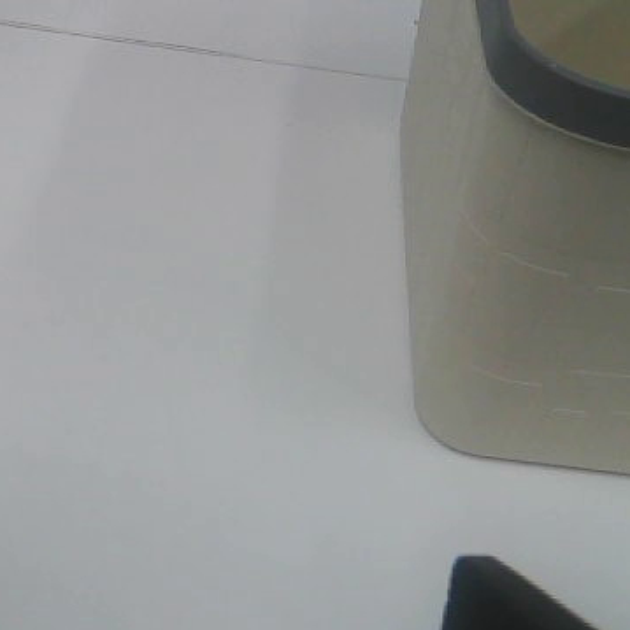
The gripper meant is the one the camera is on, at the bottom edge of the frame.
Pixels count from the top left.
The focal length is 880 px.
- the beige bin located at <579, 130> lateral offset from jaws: 5.4 inches to the right
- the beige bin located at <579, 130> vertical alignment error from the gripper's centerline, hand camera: 1.9 inches up
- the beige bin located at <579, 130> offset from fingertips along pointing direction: 8.3 inches
